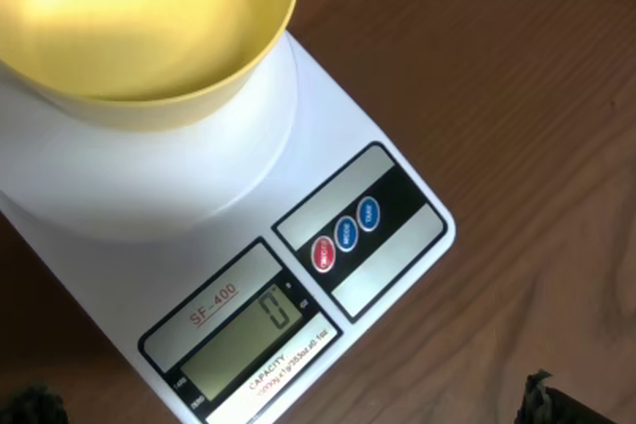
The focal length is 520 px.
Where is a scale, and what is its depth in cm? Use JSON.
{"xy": [236, 233], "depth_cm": 21.8}
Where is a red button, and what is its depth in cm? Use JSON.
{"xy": [325, 252], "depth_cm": 22.6}
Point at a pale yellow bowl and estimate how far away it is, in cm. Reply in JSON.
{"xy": [135, 30], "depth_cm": 21.3}
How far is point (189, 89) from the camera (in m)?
0.21
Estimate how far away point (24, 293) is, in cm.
21.8
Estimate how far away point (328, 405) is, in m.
0.23
